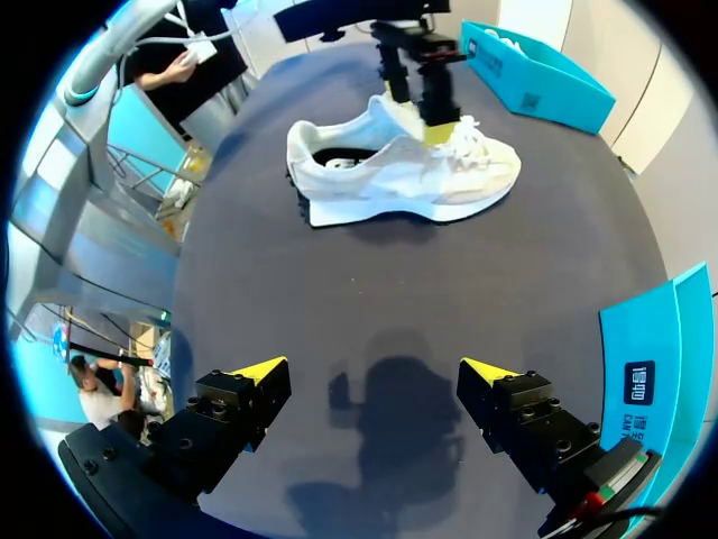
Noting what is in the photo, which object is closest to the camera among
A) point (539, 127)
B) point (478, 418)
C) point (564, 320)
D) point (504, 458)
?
point (478, 418)

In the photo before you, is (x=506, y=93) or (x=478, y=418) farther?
(x=506, y=93)

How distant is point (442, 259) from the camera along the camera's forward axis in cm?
26.1

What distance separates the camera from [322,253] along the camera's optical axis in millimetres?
280

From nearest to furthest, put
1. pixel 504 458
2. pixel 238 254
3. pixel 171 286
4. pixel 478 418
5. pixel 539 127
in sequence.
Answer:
pixel 478 418
pixel 504 458
pixel 238 254
pixel 539 127
pixel 171 286

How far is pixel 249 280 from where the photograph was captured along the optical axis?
0.28 meters

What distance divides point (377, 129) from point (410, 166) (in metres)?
0.07

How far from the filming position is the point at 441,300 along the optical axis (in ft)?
0.81

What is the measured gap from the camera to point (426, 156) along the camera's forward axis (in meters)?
0.20

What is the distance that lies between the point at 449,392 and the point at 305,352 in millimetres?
161

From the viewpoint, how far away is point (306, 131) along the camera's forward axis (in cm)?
20.7

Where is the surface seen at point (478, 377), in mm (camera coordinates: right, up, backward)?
(46, -45, -91)

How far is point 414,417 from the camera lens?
0.21 m

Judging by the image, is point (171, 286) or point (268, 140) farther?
point (171, 286)

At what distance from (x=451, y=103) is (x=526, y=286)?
21.6cm

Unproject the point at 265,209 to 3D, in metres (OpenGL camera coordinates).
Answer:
(-0.161, 0.099, -0.313)

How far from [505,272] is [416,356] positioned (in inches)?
5.58

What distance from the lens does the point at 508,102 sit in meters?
0.33

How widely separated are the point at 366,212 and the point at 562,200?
0.31m

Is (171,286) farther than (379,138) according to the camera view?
Yes

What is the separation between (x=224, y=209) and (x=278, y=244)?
147 millimetres

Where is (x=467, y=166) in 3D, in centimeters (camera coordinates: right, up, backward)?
(10.0, 11.9, -22.3)

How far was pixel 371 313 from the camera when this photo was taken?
251mm
